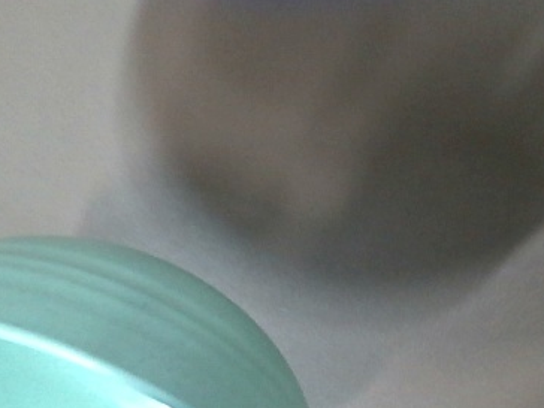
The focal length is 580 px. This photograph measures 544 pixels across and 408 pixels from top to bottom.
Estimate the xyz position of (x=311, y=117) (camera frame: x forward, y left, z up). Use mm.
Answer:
(175, -12, 26)

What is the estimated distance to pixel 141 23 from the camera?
0.593ft

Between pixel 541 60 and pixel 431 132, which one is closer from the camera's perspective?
pixel 541 60

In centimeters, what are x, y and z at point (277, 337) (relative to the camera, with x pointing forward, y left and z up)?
(24.0, -0.2, -5.6)

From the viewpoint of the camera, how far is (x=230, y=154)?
0.640 ft

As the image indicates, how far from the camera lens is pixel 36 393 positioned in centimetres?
19.1

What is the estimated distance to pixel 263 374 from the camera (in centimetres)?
12.8

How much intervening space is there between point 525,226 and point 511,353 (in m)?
0.057

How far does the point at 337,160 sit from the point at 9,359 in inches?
4.63

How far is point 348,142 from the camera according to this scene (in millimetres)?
175

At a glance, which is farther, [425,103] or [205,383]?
[425,103]

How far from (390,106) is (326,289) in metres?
0.079

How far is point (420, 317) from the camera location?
0.203 meters

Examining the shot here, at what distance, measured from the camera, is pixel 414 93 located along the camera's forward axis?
0.518 feet

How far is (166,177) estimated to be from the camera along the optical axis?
0.695ft

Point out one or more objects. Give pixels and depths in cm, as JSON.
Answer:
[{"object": "green bowl", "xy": [84, 399], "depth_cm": 19.5}]

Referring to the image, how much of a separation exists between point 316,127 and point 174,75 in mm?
47

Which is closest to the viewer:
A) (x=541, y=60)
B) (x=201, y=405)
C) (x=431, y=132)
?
(x=201, y=405)
